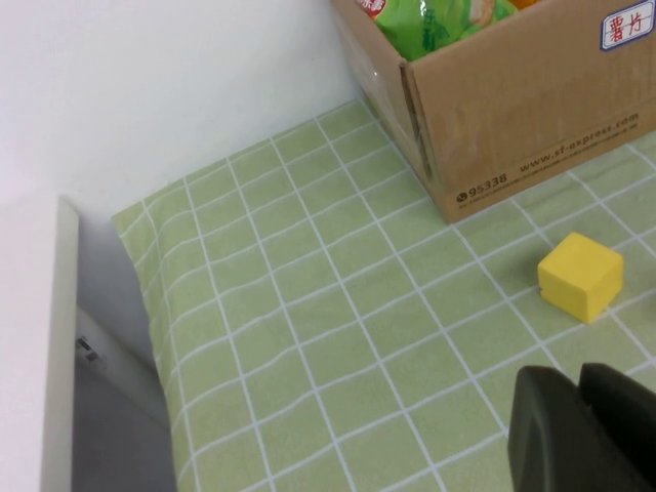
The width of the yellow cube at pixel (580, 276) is 5.3 centimeters.
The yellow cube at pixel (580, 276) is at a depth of 38.4 centimeters.
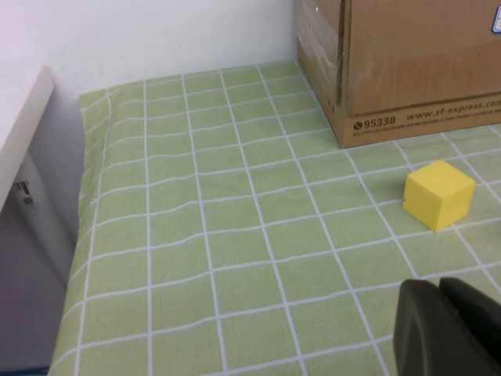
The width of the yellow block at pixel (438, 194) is 5.7 centimeters.
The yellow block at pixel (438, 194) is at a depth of 35.8 centimeters.
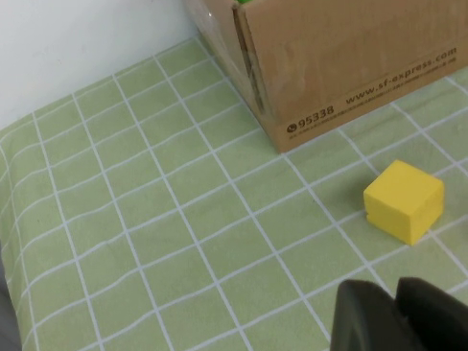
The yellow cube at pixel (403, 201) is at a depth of 38.3 centimeters.
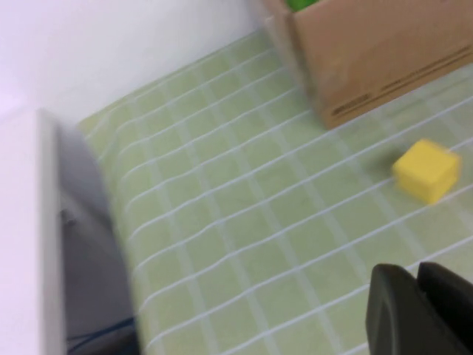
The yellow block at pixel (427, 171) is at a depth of 37.2 centimeters.
